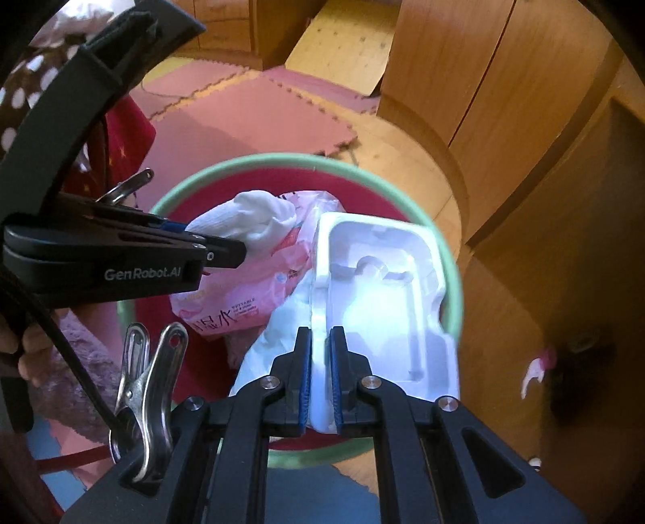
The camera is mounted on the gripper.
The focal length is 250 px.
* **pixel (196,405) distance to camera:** 0.06 meters.
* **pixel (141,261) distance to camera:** 0.06 meters.
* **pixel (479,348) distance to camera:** 0.26 meters.
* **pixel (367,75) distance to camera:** 0.69 meters.
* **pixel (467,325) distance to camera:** 0.28 meters.
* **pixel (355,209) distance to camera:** 0.22 meters.
